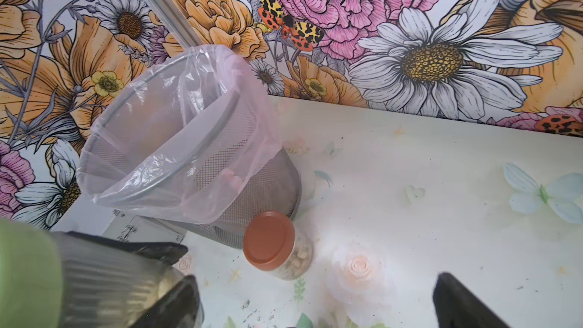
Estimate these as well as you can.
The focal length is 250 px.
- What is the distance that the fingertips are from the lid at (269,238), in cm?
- About 31.0cm
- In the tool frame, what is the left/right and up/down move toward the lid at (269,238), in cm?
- 7.4cm to the left, 20.6cm down
